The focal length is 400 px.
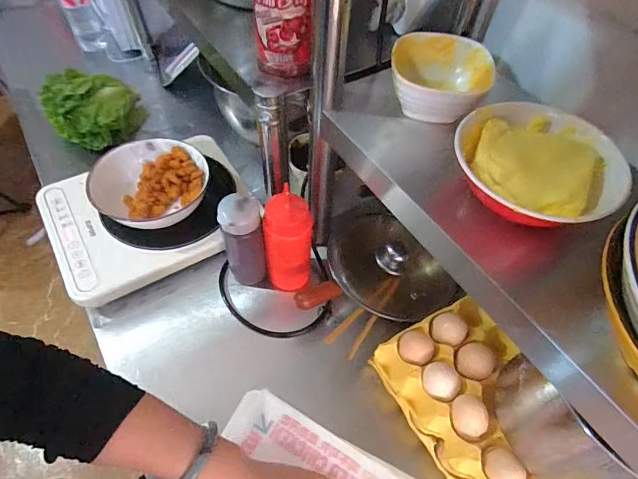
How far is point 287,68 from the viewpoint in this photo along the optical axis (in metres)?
0.476

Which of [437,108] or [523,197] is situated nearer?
[523,197]

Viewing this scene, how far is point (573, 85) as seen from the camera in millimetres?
472

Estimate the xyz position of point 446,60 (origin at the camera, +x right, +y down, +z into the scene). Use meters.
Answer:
(0.148, -0.208, 0.468)

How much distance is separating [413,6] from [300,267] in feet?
1.228

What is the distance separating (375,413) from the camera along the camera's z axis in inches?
21.59

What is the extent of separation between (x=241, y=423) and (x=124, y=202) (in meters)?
0.373

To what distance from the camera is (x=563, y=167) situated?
0.354 metres

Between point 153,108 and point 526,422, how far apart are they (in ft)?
2.827

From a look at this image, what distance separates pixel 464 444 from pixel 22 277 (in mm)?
1617

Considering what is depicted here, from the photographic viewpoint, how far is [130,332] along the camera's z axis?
56.4 centimetres

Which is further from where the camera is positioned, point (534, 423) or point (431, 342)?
point (431, 342)

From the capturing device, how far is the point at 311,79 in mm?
463

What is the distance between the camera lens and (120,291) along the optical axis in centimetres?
56.4

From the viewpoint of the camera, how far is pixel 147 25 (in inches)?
37.96

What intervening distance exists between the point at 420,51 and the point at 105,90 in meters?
0.640

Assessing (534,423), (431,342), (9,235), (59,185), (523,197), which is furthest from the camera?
(9,235)

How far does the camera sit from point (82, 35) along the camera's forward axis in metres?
0.967

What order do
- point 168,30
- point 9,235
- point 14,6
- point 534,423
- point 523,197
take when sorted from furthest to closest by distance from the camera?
point 9,235
point 14,6
point 168,30
point 534,423
point 523,197

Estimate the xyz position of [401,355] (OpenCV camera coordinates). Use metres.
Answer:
(0.099, 0.140, 0.473)

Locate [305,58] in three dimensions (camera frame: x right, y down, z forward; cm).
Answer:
(-1.6, -20.7, 46.2)

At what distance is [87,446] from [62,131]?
63.6cm

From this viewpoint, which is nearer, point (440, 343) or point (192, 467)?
point (192, 467)
